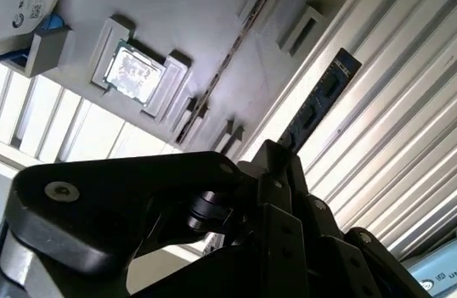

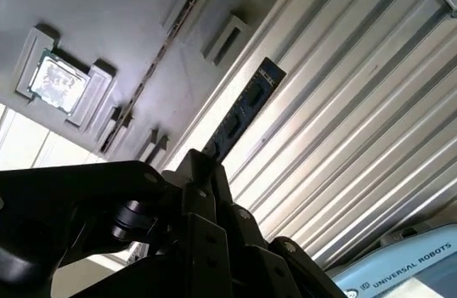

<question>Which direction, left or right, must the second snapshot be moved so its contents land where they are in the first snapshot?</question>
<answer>right</answer>
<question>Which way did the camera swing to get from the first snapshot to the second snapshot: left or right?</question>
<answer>right</answer>
